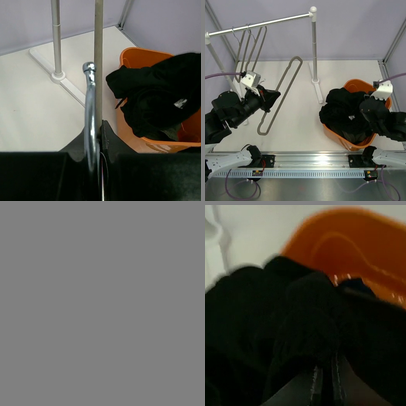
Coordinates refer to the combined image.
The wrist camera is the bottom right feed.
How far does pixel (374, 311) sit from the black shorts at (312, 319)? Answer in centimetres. About 25.4 cm apart.
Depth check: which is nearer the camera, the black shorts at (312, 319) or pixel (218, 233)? Going with the black shorts at (312, 319).
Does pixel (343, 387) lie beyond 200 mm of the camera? no
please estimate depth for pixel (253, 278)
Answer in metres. 0.332 m from the camera.
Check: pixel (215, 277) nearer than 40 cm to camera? no
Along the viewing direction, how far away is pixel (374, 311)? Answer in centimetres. About 38.4 cm from the camera.
